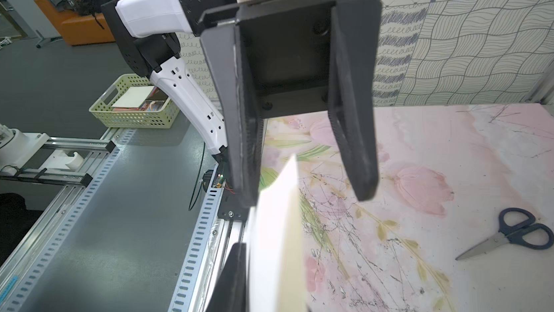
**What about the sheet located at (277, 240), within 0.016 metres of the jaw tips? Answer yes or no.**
No.

